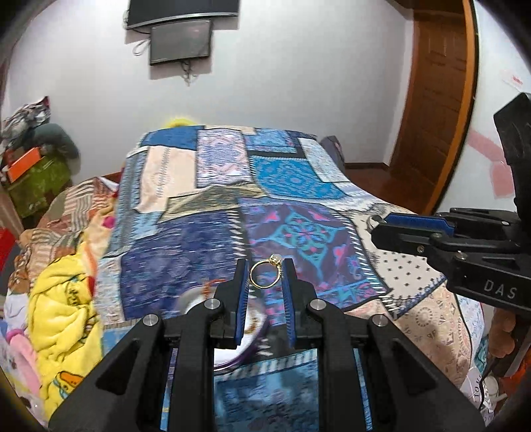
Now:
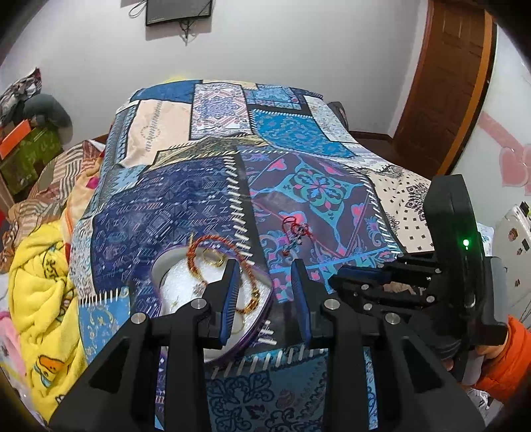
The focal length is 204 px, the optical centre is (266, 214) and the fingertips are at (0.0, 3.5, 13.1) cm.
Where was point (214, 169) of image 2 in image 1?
[220, 223]
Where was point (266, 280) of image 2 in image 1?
[263, 309]
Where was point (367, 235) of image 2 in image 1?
[348, 271]
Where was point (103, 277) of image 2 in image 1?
[133, 308]
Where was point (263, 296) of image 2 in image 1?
[261, 321]
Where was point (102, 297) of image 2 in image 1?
[130, 323]
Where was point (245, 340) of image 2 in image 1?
[246, 353]
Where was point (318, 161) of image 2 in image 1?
[307, 209]
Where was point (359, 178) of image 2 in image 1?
[343, 221]
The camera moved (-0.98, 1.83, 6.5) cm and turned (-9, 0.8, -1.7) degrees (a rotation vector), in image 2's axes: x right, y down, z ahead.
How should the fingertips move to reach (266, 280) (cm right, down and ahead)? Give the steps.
Match in image 1: (263, 309)
Lens distortion: small
Corrected for the turn = (263, 309) rotated by (9, -0.8, 1.7) degrees = (258, 272)
Shift in x = 258 - 266 = -8 px, too small to triangulate
Estimated depth ≈ 15.2 cm
Right of the camera ≈ 0.0 cm
Down from the camera ≈ 5.1 cm
Offset = (right, down, depth) - fingertips = (0.0, 5.1, 15.2) - (0.0, 3.5, 13.1) = (0.0, 1.6, 2.1) cm
Between the fingers? no
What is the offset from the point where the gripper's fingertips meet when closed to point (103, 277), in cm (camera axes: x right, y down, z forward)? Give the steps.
Match in image 1: (133, 308)
Lens distortion: too large to triangulate
Estimated depth ≈ 16.6 cm
Right of the camera ≈ -18.3 cm
Down from the camera ≈ 7.1 cm
Offset = (right, down, depth) - fingertips = (-18.3, 7.1, 16.6) - (0.0, 3.5, 13.1) = (-18.3, 3.6, 3.5) cm
Between the fingers? no
